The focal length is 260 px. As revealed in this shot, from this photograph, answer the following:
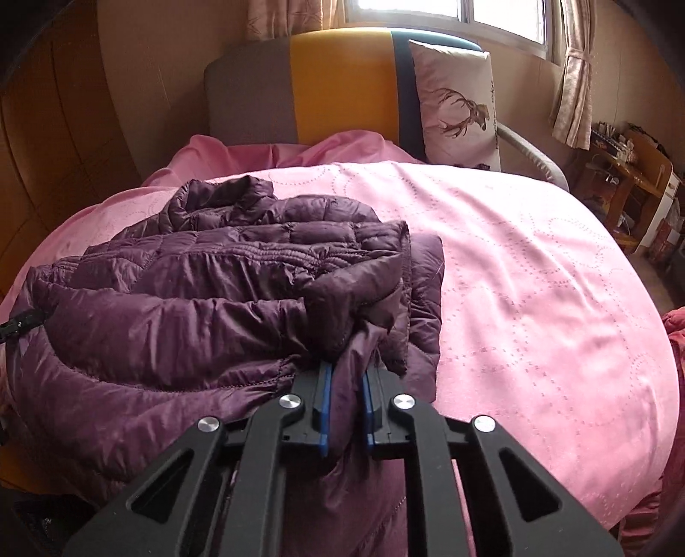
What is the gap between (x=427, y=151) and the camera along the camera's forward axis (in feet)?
2.60

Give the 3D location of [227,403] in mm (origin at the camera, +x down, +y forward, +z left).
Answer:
(56, 111, 57)

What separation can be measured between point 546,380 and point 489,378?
0.202ft

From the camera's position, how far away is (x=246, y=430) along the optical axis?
2.70 inches

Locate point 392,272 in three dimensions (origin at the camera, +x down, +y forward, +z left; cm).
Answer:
(-0.8, 12.6, -2.5)

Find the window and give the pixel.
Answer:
[453, 16]

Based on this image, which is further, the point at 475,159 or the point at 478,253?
the point at 475,159

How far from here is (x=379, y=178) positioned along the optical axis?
370mm

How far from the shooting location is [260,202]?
28.7 centimetres

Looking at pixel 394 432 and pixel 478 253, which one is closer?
pixel 394 432

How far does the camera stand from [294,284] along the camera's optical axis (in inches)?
6.75

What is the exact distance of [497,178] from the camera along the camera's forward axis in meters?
0.37

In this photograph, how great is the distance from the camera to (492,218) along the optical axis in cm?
29.4

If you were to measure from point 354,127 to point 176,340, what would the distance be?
0.93m

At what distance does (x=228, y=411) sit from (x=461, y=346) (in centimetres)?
17.3

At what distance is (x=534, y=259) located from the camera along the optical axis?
0.25m

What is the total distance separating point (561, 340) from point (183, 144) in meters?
1.53

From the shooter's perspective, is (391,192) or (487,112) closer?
(391,192)

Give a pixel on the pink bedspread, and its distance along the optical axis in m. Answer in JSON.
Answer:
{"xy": [534, 266], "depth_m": 0.244}
